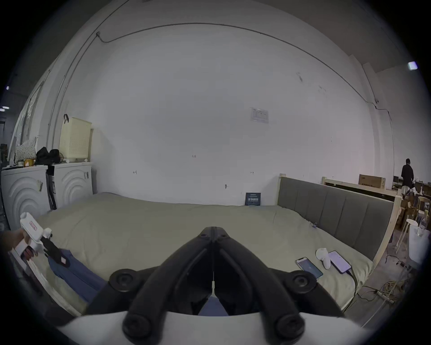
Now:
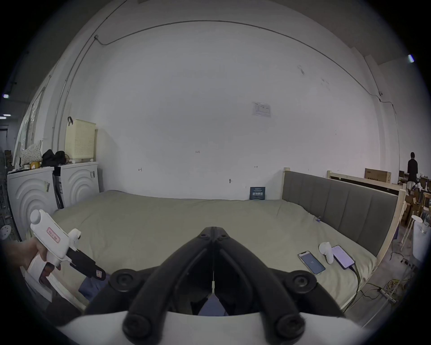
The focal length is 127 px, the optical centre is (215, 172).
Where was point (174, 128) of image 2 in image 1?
[171, 131]
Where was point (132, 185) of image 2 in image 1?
[126, 188]
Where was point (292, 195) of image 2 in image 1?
[288, 202]
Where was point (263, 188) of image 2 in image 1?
[259, 194]
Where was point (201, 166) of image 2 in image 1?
[197, 171]
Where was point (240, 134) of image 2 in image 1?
[237, 140]
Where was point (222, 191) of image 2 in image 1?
[217, 196]
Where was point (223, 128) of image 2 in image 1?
[221, 133]
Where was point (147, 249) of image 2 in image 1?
[143, 255]
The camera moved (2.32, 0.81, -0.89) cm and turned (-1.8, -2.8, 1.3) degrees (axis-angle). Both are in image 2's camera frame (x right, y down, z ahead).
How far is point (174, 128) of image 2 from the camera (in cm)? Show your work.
Match in image 1: (171, 131)
Lens distortion: small
Without the rotation = (171, 131) rotated by (1.8, 2.8, -1.3) degrees = (176, 128)
Shift in x = 176 - 174 = 2 px, too small to triangulate
Depth ≈ 121.3 cm
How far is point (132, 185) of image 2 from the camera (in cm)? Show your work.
Match in image 1: (126, 188)
Lens distortion: too large to triangulate
Depth ≈ 124.8 cm
